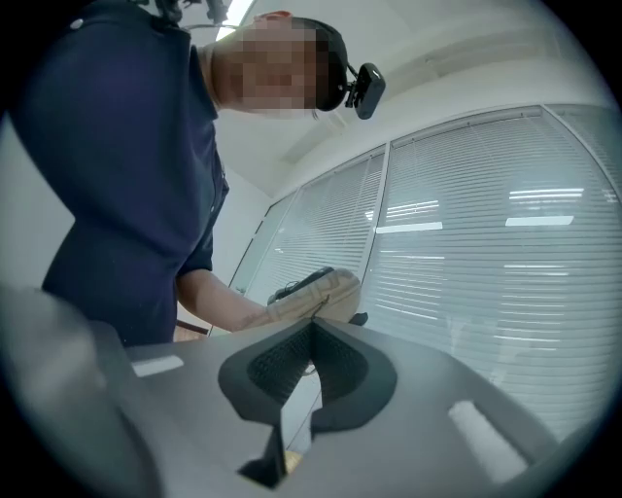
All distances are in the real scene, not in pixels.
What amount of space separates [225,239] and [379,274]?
241.1 centimetres

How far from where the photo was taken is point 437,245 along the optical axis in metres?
0.41

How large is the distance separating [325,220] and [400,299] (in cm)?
71.0

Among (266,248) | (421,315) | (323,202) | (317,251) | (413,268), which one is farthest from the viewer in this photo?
(266,248)

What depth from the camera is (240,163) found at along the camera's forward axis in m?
2.66

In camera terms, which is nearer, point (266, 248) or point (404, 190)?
point (404, 190)

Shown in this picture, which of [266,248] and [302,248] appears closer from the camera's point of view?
[302,248]

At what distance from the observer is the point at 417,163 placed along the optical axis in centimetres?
62.0

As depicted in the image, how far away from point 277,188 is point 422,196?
2959 mm

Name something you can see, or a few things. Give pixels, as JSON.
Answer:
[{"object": "case", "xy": [313, 295]}]

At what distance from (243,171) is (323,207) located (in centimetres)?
256.1

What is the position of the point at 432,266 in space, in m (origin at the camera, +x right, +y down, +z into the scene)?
(0.394, 0.059, 0.397)

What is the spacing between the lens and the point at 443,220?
42.4cm

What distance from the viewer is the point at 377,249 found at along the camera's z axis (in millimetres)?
587

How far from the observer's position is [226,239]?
2244mm

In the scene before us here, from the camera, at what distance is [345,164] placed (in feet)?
3.87

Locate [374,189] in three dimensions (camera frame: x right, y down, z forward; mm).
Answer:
(364, -341, 781)

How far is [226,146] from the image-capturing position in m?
2.32
